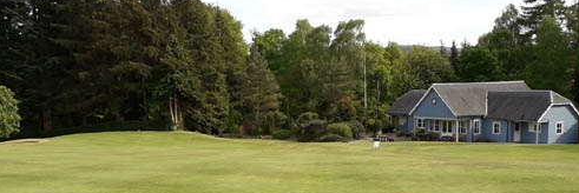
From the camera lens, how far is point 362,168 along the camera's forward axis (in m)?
17.7

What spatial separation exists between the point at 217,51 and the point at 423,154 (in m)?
26.8

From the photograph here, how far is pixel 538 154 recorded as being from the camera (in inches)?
1012

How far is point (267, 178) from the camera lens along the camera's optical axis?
15495 mm

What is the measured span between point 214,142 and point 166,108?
41.5ft

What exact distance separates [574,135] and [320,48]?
27684 mm

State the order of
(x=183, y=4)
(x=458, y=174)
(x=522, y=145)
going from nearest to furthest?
(x=458, y=174)
(x=522, y=145)
(x=183, y=4)

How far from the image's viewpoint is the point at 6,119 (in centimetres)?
3568

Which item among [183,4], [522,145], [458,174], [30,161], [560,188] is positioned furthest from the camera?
[183,4]

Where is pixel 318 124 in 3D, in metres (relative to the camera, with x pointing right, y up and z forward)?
(2.44, -2.29, 41.87)

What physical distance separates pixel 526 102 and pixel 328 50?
2335 centimetres

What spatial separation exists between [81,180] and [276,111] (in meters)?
35.0

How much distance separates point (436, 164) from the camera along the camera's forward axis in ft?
63.0

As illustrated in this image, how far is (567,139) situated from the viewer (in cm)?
4149

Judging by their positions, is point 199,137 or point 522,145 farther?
point 199,137

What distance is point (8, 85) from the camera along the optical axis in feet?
153

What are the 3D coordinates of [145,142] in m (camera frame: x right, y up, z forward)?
(-9.84, -3.19, 34.63)

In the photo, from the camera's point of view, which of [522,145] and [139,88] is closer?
[522,145]

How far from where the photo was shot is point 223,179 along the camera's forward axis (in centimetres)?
1515

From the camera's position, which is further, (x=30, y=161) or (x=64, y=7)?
(x=64, y=7)

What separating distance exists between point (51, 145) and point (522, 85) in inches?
1664

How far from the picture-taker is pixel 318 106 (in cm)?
5234

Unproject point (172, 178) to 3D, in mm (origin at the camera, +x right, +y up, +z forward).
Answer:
(-3546, -2491, 15381)
